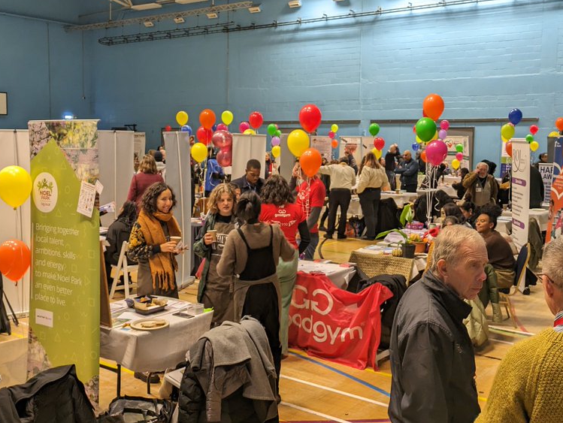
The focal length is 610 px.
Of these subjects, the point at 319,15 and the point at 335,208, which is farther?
the point at 319,15

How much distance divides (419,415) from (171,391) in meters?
2.33

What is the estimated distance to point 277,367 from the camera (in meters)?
4.13

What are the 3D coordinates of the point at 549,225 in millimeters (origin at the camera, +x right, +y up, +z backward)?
(3385, -169, -7635)

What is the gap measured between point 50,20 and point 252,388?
808 inches

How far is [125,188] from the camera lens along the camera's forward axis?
847 cm

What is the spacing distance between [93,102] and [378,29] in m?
11.9

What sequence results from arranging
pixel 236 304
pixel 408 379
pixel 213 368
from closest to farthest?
pixel 408 379 < pixel 213 368 < pixel 236 304

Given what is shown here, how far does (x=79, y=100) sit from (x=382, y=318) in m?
19.8

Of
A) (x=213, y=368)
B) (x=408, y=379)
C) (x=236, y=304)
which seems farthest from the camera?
(x=236, y=304)

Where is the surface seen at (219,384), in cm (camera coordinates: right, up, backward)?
(-34, -96, -337)

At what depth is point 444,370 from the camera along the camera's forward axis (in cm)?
192

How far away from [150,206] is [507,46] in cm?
1147

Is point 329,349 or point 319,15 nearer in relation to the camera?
point 329,349

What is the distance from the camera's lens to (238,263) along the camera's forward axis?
13.2 feet

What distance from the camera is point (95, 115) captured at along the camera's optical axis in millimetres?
22801

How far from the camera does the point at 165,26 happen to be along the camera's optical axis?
788 inches

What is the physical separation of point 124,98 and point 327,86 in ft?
27.8

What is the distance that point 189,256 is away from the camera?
7680 millimetres

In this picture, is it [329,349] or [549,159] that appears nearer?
[329,349]

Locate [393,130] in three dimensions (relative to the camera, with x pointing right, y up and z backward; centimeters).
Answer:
(285, 207, -1535)

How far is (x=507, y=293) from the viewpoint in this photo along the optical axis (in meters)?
6.32

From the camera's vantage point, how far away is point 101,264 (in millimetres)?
3594
